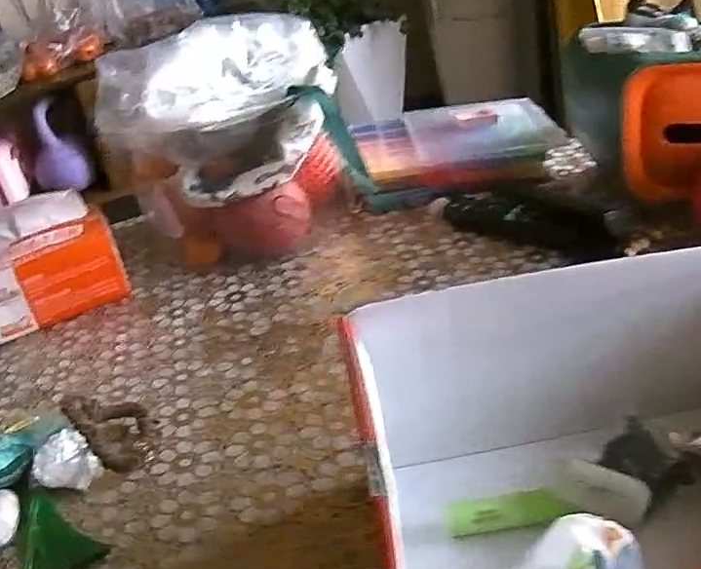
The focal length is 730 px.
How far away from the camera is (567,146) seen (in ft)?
2.157

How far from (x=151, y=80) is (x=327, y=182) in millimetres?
207

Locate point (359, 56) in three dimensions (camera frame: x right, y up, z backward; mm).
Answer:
(40, 553, -1724)

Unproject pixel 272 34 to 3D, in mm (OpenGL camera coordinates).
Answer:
(-58, 218, -607)

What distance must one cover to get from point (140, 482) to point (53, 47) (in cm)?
155.6

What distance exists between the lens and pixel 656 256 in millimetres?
355

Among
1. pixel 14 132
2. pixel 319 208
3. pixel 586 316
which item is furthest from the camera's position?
pixel 14 132

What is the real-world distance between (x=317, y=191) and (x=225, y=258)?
0.339 feet

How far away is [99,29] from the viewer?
5.563ft

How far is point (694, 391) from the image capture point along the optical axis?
1.302 feet

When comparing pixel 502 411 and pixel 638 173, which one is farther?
pixel 638 173

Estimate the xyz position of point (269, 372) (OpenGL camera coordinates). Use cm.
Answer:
(-5.6, -6.1, -49.8)

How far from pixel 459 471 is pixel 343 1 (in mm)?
1538

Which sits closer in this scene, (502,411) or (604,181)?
(502,411)

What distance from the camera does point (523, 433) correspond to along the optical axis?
39.6cm

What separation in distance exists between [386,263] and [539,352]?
0.244 m

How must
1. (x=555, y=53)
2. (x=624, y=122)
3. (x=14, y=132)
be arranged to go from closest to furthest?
1. (x=624, y=122)
2. (x=555, y=53)
3. (x=14, y=132)

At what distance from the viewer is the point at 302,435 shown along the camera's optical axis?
43.7 cm

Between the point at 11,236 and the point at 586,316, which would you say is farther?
the point at 11,236

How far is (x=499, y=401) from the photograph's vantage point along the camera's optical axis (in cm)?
38.5

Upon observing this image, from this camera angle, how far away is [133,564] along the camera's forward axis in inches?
14.29

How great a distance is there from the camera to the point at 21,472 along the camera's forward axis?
413mm

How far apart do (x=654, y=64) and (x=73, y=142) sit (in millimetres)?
1514
